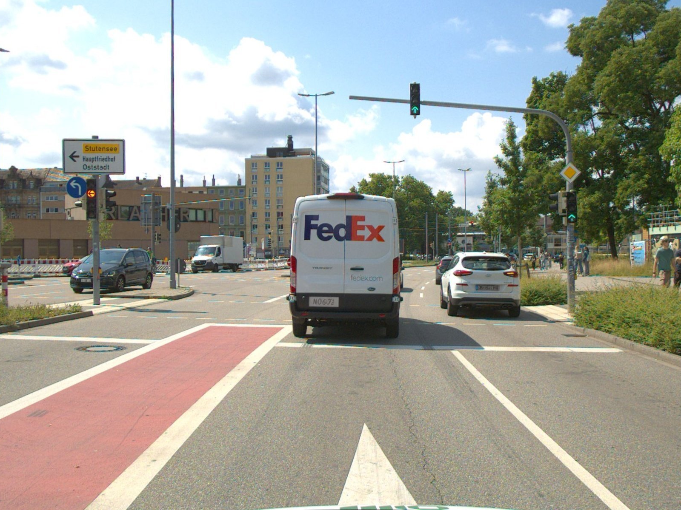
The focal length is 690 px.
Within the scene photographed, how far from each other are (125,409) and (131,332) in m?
6.76

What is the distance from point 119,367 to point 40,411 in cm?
256

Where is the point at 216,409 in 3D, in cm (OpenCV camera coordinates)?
(-121, 145, 678)

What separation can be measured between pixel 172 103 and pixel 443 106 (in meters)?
13.1

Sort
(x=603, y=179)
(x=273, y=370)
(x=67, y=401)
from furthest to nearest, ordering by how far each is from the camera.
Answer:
1. (x=603, y=179)
2. (x=273, y=370)
3. (x=67, y=401)

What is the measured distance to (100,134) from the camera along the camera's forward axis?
19.9 m

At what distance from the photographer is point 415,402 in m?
7.14

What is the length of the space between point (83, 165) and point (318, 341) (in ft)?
35.5

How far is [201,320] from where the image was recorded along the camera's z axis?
15711 millimetres

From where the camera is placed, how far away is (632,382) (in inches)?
326

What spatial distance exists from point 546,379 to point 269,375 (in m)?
3.48

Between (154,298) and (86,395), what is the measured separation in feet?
51.3

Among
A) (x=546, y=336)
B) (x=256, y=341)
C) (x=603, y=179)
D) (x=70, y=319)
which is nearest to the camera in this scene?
(x=256, y=341)

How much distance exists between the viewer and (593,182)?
5062 centimetres

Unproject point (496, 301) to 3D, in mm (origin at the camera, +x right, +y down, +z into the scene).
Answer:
(3858, 1106, 16964)

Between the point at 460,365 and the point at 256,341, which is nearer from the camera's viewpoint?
the point at 460,365

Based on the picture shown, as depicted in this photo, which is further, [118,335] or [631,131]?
[631,131]

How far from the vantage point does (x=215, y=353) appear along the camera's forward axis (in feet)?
35.0

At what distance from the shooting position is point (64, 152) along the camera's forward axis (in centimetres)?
1954

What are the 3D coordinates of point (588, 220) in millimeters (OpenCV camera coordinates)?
(17862, -2339, 49026)

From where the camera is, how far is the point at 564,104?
5103 cm

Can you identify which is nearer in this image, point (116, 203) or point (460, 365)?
point (460, 365)

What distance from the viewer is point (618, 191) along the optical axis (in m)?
47.1
